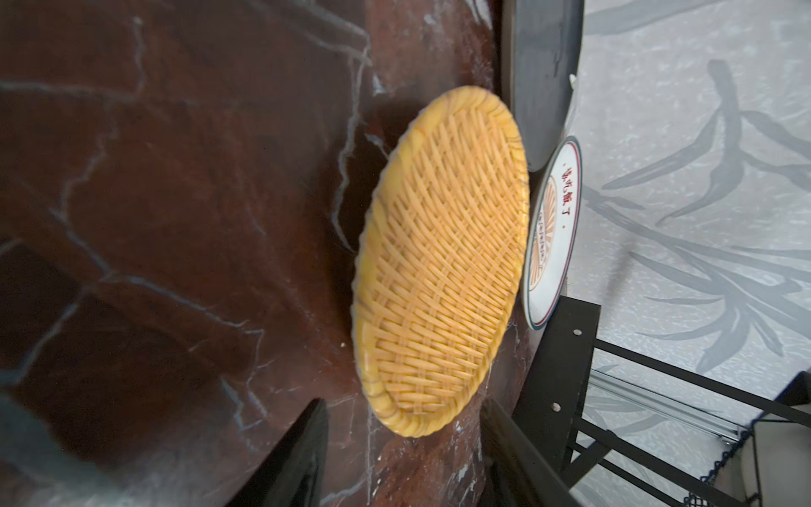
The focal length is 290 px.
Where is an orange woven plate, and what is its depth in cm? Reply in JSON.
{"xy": [438, 263], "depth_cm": 16.5}
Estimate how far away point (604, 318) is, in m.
0.639
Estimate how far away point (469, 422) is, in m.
0.270
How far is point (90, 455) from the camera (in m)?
0.070
